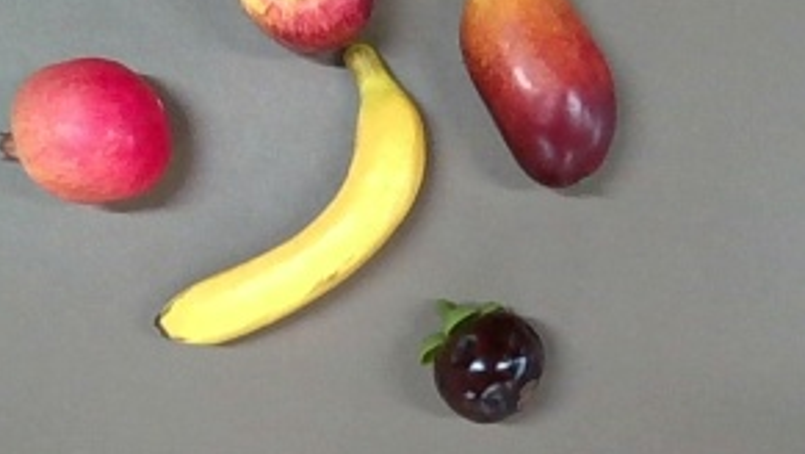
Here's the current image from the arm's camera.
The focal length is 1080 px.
Q: After spinning the image a half circle, would the red-and-yellow mango lie right or left of centre?
A: Left
Q: Should a gripper that must stay clear of the plain red round fruit at (92,131) avoid moving left from the red-and-yellow mango, as seen by the camera?
A: Yes
Q: If the robot must leave behind whichever item appears nearer the top of the photo, which of the yellow banana or the dark maroon round fruit at (488,364) does it take?
A: The dark maroon round fruit
Q: If a cursor that belongs on the yellow banana sat on the plain red round fruit at (92,131) instead, which way would it be off, right or left?
A: Left
Q: If the photo is rotated 180 degrees, on which side of the dark maroon round fruit at (488,364) does the yellow banana appear, right or left?
A: Right
